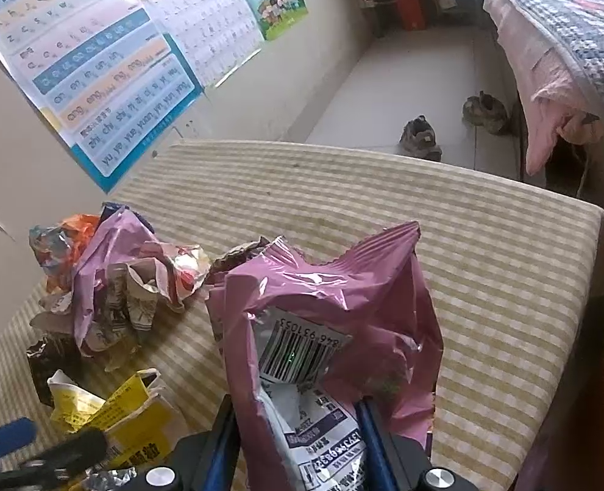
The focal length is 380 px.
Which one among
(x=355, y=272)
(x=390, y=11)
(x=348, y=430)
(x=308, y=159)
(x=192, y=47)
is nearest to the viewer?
(x=348, y=430)

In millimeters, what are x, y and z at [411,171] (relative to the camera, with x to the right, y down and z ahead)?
(86, -61, 289)

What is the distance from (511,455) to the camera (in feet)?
0.429

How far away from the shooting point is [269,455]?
80 millimetres

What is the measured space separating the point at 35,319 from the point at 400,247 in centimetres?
37.5

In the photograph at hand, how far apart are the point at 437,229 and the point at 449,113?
1110 millimetres

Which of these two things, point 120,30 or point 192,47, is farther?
point 192,47

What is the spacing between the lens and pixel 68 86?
0.580m

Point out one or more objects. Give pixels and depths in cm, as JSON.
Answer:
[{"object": "pink plastic mailer bag", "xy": [326, 332], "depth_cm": 9.7}, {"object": "striped table", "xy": [478, 283], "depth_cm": 20.0}]

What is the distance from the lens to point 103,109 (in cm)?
65.9

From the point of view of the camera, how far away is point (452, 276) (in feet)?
0.689

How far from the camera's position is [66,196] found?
0.601m

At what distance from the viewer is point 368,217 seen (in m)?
0.268

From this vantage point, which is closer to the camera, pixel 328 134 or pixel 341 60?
pixel 328 134

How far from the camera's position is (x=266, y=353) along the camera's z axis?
0.093m

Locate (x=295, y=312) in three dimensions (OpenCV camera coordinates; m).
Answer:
(-0.002, 0.017, 0.095)

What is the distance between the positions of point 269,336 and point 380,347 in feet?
0.106

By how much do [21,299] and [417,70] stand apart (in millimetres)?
1635
